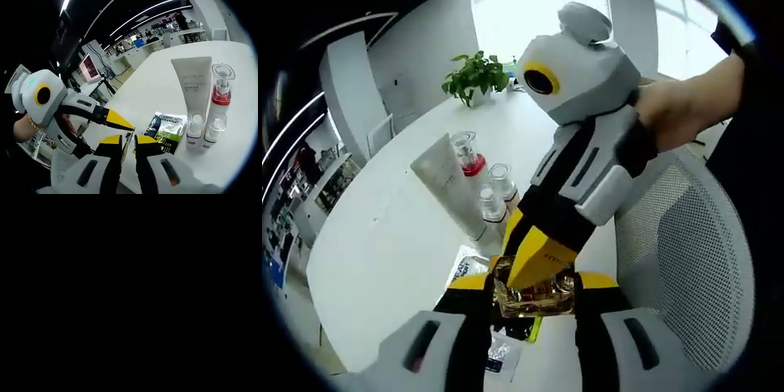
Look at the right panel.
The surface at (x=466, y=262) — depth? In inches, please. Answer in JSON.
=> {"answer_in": 10.2}
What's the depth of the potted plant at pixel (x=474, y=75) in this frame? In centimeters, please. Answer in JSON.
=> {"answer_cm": 70.2}
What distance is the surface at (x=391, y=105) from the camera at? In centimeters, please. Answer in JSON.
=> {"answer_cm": 223.6}
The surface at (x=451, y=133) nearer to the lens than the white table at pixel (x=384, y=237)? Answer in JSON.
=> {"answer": false}
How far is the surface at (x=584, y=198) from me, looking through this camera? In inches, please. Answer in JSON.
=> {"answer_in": 3.2}
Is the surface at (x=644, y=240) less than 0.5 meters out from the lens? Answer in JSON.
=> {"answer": true}
